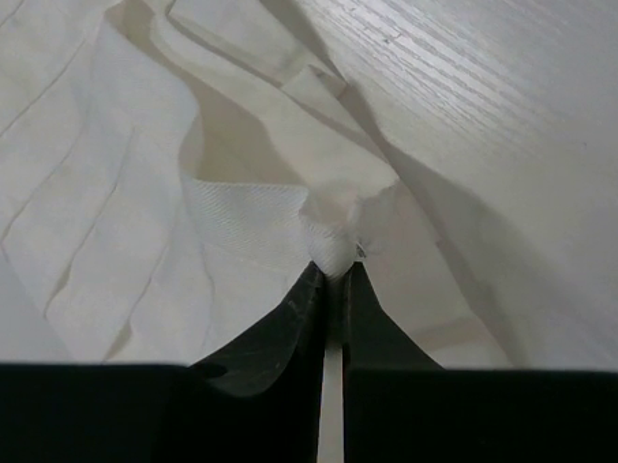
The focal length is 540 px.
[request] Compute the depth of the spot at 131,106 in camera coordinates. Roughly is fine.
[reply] About 24 centimeters
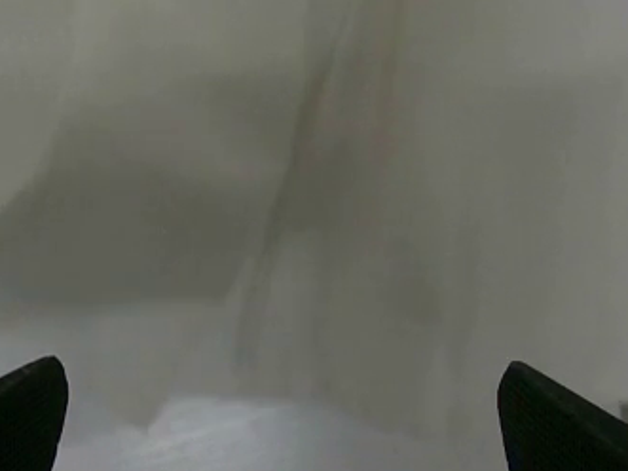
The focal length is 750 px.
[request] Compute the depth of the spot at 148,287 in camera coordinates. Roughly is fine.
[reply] About 19 centimeters
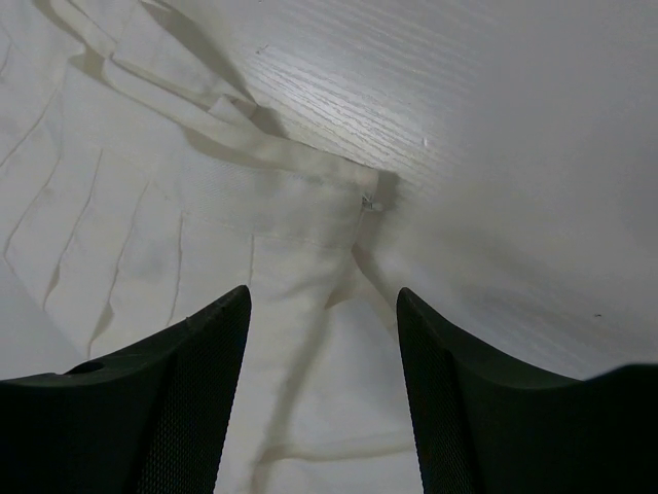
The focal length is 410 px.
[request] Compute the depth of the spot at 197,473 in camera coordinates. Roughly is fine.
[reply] About 9 centimeters
